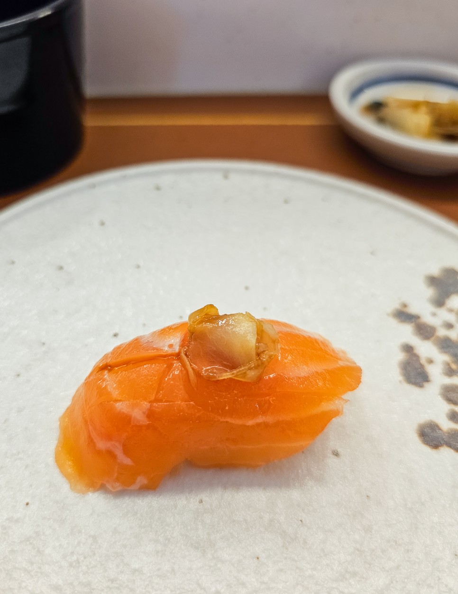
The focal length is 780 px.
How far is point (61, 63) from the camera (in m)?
0.226
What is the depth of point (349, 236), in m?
0.227
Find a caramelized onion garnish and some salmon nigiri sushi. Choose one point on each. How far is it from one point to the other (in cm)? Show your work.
Caramelized onion garnish: pixel (228, 345), depth ≈ 16.4 cm
Salmon nigiri sushi: pixel (200, 400), depth ≈ 16.8 cm
Difference across the image ≈ 1.3 cm
Depth difference = 16.8 − 16.4 = 0.4 cm
Distance = √(difference across the image² + depth difference²) = √(1.3² + 0.4²) = 1.4 cm
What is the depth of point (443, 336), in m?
0.199
